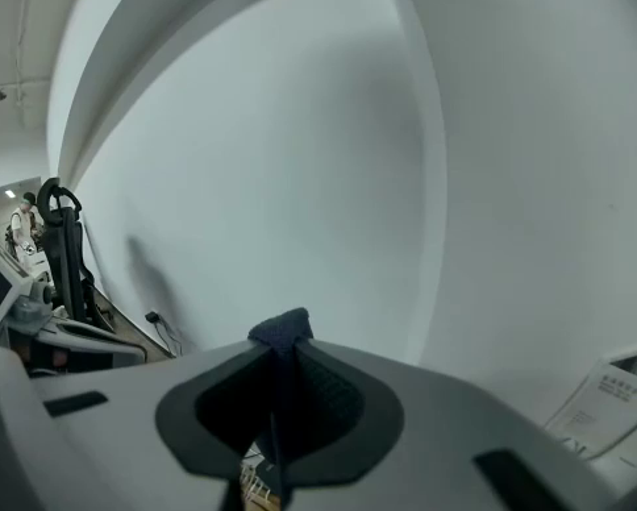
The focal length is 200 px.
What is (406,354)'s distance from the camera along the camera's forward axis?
1.281 ft

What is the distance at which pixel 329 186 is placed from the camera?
1.037 feet

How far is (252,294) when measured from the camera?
0.48 metres

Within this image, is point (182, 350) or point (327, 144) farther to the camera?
point (182, 350)

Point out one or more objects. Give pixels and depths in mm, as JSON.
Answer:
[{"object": "cloth", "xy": [282, 329], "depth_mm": 105}]

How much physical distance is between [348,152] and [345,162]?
1.7 centimetres

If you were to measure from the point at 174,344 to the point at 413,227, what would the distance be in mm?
1249

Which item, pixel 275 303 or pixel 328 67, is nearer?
pixel 328 67

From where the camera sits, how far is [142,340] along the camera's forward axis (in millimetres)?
1132

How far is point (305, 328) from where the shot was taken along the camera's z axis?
0.11 metres

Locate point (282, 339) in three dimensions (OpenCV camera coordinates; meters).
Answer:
(-0.018, 0.045, 0.102)

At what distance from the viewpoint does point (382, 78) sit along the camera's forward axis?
0.22m

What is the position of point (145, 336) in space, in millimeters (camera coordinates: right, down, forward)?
(-1326, 674, 1161)

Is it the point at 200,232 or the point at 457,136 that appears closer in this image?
the point at 457,136

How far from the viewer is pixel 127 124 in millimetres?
422

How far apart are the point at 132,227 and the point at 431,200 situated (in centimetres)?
102.7

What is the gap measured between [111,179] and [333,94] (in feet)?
3.40

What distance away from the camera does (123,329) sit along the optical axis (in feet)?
3.86
